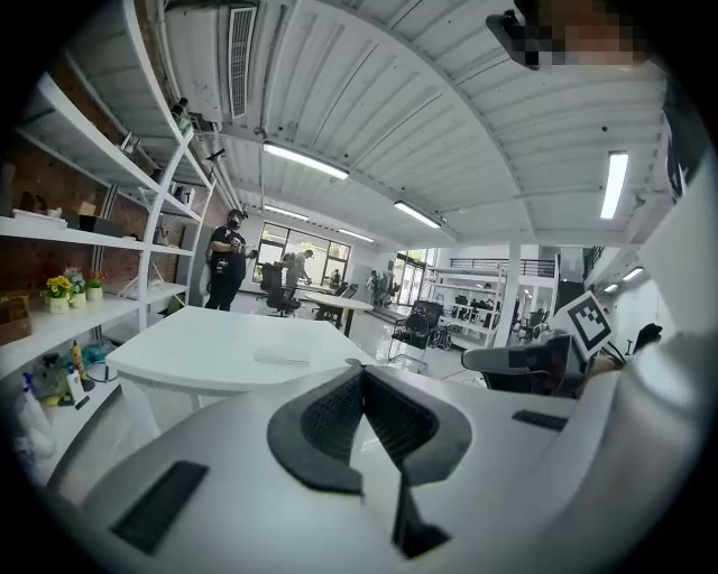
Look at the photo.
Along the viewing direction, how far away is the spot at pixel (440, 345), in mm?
Roughly 3376 mm.
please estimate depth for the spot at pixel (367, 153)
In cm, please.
Maybe 207.5 cm.
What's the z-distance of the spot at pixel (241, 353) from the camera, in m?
Depth: 0.442 m.
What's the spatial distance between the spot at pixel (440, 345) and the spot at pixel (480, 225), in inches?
Around 114.2 in.
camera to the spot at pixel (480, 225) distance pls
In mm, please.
The camera is 3337 mm from the spot at pixel (480, 225).
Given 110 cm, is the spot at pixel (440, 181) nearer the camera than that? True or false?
False.
